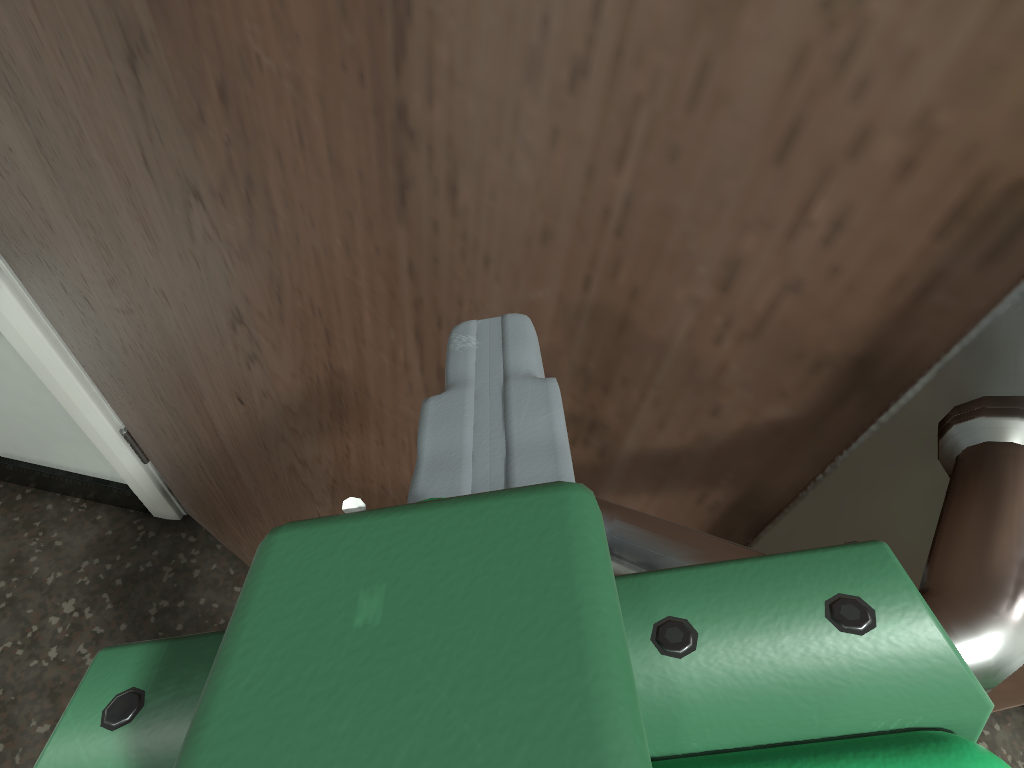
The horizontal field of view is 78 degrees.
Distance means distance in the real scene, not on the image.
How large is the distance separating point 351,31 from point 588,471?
0.521 feet

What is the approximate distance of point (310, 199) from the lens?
9.00 inches

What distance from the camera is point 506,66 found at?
144mm

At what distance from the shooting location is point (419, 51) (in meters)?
0.16

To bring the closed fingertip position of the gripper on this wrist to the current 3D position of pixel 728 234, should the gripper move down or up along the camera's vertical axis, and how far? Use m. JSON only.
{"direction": "up", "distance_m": 0.028}

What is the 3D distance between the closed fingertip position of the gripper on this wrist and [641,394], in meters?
0.05

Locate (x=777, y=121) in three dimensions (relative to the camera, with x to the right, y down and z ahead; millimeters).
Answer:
(49, -49, 117)

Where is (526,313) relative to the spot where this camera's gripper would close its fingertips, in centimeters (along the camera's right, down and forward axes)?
(0.8, -1.7, 3.8)

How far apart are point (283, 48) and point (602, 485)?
17.6cm

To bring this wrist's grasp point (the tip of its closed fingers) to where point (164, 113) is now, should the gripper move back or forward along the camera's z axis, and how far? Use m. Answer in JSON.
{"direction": "forward", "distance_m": 0.094}

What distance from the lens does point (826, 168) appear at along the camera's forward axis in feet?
0.38

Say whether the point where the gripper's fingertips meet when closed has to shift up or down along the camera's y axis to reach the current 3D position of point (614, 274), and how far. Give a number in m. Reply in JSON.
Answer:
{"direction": "up", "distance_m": 0.024}

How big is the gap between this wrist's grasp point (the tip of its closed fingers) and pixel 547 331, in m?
0.04

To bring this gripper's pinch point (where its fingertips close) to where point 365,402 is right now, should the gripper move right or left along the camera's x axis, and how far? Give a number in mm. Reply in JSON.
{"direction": "left", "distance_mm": 71}

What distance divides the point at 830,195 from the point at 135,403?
0.78m

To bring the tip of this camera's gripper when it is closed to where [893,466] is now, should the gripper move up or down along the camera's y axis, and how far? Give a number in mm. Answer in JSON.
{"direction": "down", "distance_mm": 24}

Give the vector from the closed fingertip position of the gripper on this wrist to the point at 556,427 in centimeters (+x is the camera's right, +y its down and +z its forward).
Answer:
(1.1, 1.3, -4.6)

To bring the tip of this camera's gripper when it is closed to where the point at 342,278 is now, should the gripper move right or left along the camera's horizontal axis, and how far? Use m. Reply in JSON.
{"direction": "left", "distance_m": 0.065}

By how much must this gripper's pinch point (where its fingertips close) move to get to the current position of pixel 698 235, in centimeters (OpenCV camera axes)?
(4.5, -2.9, -1.6)

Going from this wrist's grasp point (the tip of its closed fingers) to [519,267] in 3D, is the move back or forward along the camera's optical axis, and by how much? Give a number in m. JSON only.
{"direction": "forward", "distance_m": 0.027}
